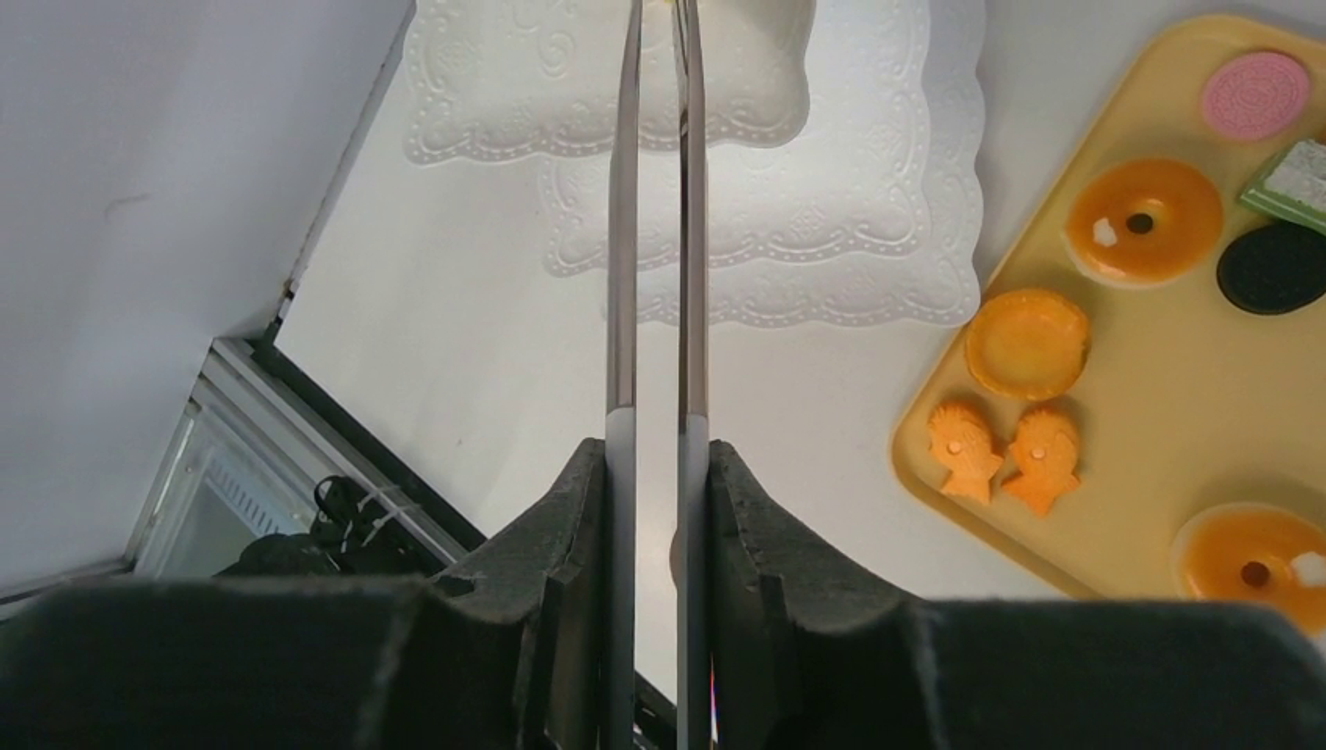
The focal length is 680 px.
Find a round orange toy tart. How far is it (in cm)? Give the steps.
Position in the image: (1143, 227)
Edges: (1116, 167), (1172, 279)
Size in the image = sqrt((1172 - 1116)^2 + (279 - 167)^2) = 125 px
Actual size: about 6.5 cm
Distance = focal length * actual size / size in the image = 680 * 6.5 / 125 = 35.4 cm
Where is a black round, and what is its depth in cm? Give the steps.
Position in the image: (1273, 261)
Edges: (1271, 225), (1271, 314)
Size in the image = 314 - 225 = 89 px
Actual size: about 4.6 cm
Distance = focal length * actual size / size in the image = 680 * 4.6 / 89 = 35.1 cm
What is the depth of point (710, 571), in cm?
11.7
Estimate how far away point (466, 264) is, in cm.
55.0
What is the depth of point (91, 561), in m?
0.697
